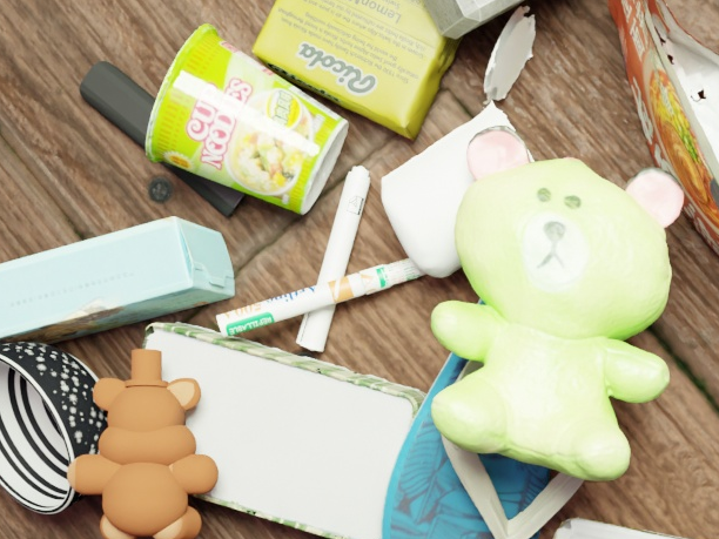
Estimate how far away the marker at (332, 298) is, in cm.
74.0
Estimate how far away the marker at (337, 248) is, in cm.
75.6
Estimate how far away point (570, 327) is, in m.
0.592
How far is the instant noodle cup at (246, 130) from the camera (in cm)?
72.3
